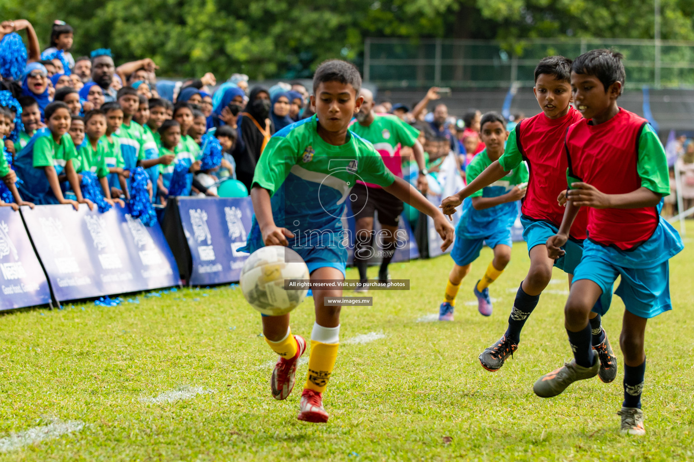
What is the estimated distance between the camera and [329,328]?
7363 mm

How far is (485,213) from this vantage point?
14.0m

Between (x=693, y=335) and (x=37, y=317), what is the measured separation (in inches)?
234

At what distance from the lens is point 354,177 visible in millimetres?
8273

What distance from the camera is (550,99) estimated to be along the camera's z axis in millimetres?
9180

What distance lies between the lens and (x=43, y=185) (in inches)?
582

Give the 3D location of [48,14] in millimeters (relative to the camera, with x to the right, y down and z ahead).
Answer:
(-13088, -9521, 60125)

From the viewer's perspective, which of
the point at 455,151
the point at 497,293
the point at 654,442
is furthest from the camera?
the point at 455,151

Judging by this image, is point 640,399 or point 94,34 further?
point 94,34

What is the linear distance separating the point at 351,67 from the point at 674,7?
5672 centimetres

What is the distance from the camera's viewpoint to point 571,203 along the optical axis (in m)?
7.05

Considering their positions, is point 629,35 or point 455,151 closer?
point 455,151

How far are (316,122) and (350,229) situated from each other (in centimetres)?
1237

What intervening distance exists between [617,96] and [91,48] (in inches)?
2125

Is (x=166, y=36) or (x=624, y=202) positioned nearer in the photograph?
(x=624, y=202)

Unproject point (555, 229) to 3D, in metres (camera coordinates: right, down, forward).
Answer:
(1.40, -0.01, 9.16)

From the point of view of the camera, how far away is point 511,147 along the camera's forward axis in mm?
9305

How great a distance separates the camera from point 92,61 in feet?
65.6

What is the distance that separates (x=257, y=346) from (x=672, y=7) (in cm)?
5385

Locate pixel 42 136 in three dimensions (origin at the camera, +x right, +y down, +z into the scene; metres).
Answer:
(-3.25, -1.00, 14.62)

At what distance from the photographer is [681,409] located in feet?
25.7

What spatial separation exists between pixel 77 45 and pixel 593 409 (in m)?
53.8

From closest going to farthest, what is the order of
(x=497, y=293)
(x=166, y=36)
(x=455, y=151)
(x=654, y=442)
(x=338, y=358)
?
(x=654, y=442), (x=338, y=358), (x=497, y=293), (x=455, y=151), (x=166, y=36)
